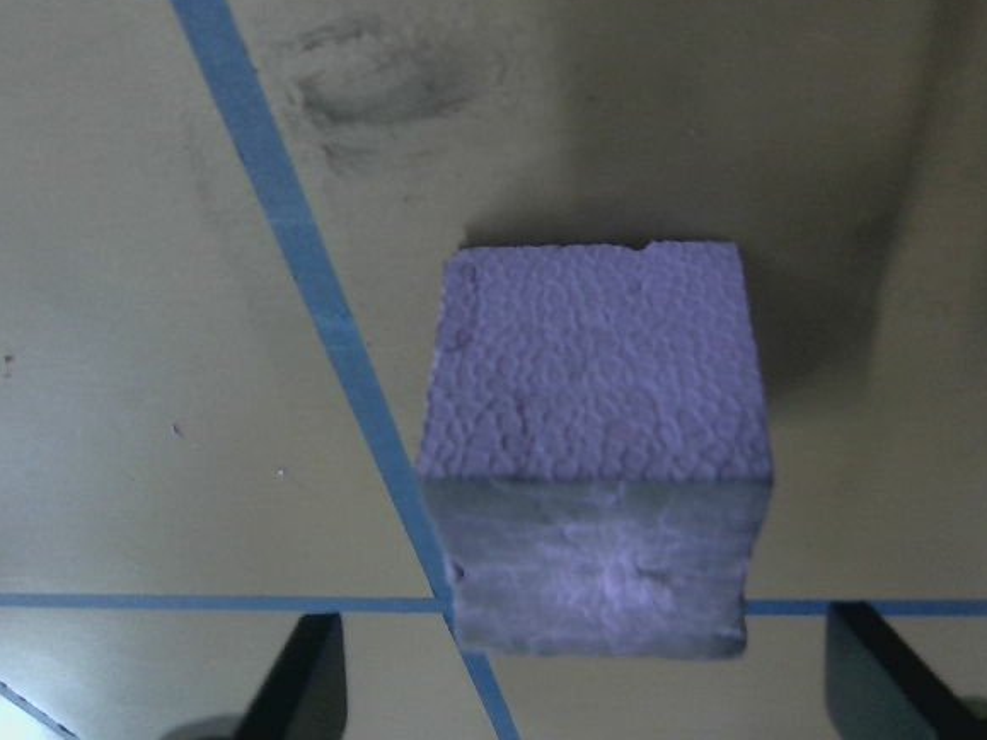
Prompt: Looking at this photo, what's the depth of the purple block at pixel (592,450)?
Response: That's 12.6 centimeters.

Prompt: Give me the width of the purple block at pixel (592,450), please.
Response: About 5.6 centimeters.

Prompt: What is the real-world size of the purple block at pixel (592,450) at its longest?
Response: I make the purple block at pixel (592,450) about 8.3 centimeters.

